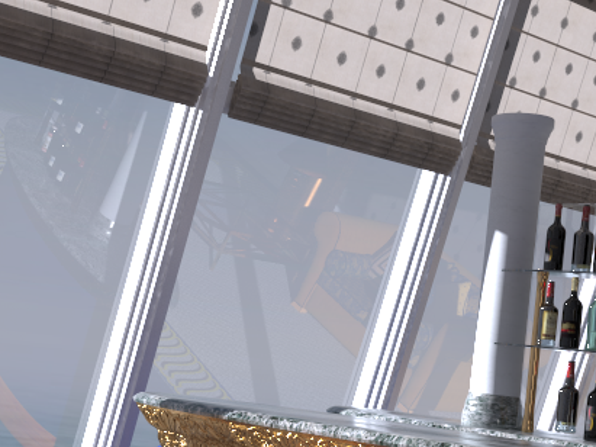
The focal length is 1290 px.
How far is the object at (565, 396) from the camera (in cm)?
434.3
